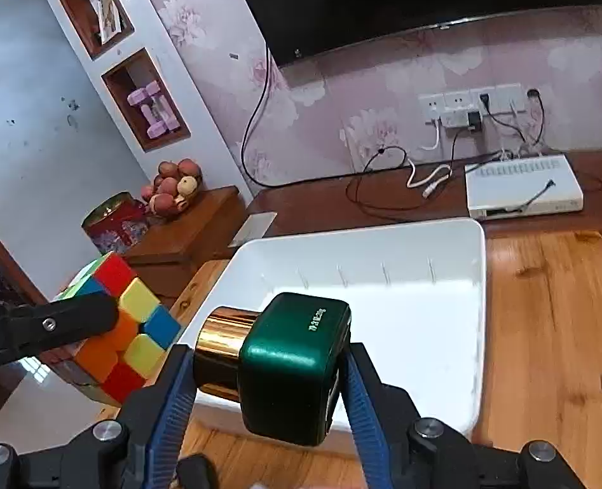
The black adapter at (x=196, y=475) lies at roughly 1.1 feet from the camera.
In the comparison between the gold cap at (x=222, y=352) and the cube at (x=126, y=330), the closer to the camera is the gold cap.
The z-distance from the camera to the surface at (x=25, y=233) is 6.4 feet.
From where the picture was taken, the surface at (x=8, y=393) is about 5.7 feet away.
